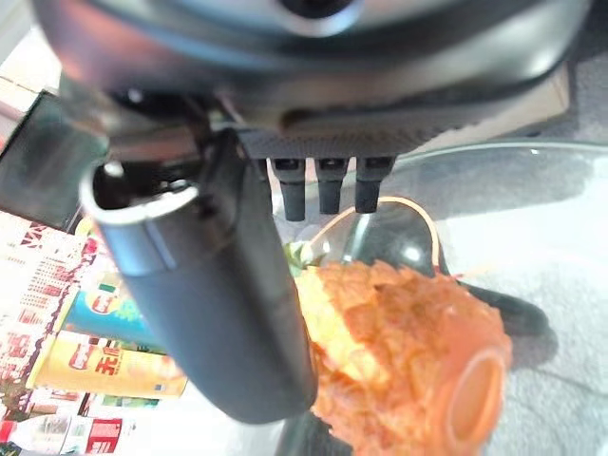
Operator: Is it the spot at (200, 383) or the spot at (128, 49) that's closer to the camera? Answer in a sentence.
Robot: Between the spot at (200, 383) and the spot at (128, 49), the one that comes first in depth is the spot at (128, 49).
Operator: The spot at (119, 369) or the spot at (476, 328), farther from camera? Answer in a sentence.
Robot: Between the spot at (119, 369) and the spot at (476, 328), the more distant from the lens is the spot at (119, 369).
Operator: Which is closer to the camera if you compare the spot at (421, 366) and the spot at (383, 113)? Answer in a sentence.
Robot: Of the spot at (421, 366) and the spot at (383, 113), the lower depth value goes to the spot at (383, 113).
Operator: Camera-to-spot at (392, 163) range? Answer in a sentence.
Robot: The camera depth at the spot at (392, 163) is 11.2cm.
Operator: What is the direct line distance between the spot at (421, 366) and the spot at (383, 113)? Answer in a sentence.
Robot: The distance from the spot at (421, 366) to the spot at (383, 113) is 10.7cm.
